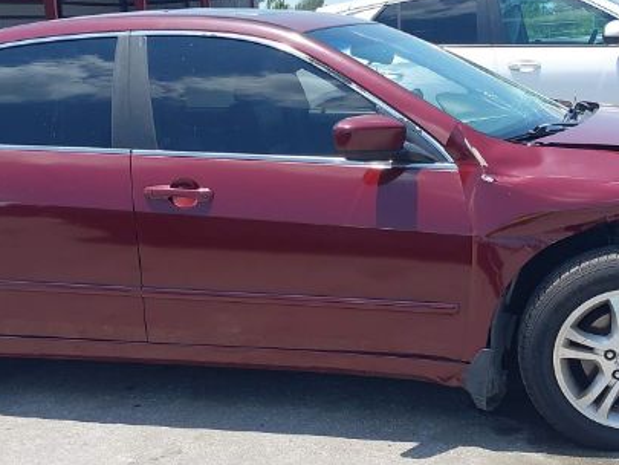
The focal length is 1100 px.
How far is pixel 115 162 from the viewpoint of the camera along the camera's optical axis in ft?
14.4

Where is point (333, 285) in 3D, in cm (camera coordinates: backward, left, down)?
(-409, -9, 20)

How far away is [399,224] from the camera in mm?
3971

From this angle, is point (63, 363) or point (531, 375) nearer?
point (531, 375)

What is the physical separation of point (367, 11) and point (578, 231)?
5.82 meters

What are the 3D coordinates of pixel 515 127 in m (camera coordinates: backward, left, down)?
(-4.29, -0.81, -0.41)

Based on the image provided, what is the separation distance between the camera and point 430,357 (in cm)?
405

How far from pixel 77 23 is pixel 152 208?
3.14 ft

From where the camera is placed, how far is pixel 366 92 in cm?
415

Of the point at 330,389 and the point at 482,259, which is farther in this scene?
the point at 330,389

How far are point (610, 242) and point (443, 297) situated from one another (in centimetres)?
63

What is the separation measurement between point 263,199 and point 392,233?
1.67 feet

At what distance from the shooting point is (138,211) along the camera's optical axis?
430 centimetres

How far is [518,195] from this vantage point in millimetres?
3888

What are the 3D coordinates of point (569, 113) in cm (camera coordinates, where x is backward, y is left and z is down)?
(-479, -114, -52)

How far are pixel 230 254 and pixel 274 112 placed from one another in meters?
0.58

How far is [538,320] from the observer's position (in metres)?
3.86

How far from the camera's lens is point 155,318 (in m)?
4.38

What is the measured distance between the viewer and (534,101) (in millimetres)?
4859

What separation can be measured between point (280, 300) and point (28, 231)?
1.11 meters
